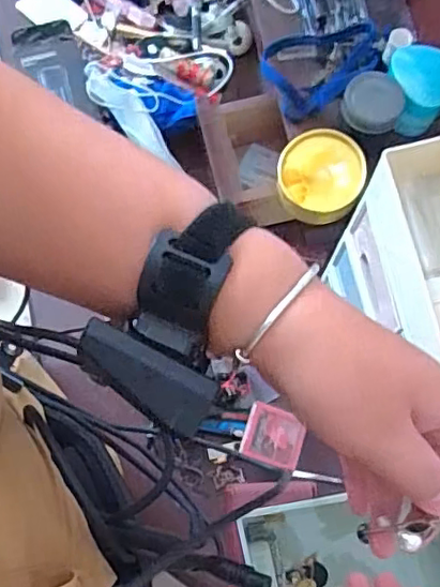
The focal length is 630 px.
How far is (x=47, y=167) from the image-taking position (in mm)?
298

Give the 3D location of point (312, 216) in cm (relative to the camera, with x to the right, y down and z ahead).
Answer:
(9.0, -7.2, 63.6)

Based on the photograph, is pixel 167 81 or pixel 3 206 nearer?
pixel 3 206

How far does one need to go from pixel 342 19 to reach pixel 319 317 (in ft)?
1.767

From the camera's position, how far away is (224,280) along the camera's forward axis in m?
0.275

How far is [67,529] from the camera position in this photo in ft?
1.015

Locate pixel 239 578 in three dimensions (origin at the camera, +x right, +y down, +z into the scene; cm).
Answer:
(0.9, 13.9, 29.0)

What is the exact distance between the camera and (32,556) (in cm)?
27.2

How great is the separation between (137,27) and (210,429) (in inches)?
20.03

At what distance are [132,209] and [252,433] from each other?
417mm

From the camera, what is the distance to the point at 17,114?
299 millimetres

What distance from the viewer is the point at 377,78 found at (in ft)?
2.060

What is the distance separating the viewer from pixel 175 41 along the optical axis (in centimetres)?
80.1

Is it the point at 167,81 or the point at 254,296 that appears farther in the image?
the point at 167,81

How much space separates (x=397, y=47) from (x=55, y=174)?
18.88 inches

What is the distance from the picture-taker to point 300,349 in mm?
268

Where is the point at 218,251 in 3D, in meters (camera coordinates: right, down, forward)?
(-0.001, -0.017, 0.280)

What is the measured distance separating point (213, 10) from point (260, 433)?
0.532 meters

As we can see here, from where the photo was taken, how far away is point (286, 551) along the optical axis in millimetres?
443

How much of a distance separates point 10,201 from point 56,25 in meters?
0.603
